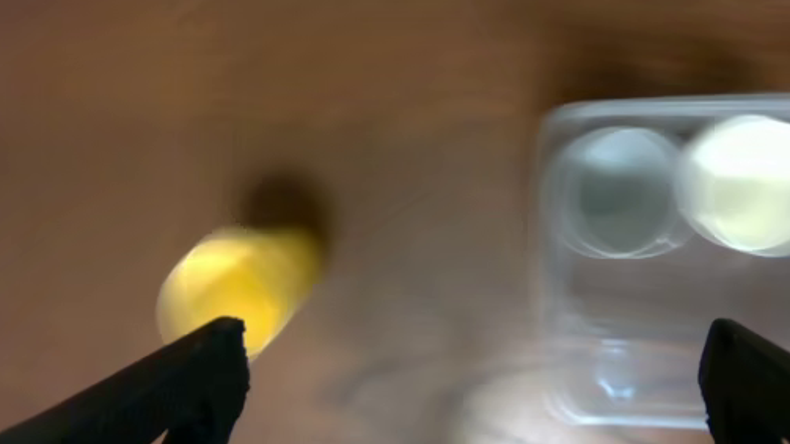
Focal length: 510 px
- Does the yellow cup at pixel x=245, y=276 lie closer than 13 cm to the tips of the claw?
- no
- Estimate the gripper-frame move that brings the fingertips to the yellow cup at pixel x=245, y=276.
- left: 14.0 cm, down: 13.3 cm and forward: 18.6 cm
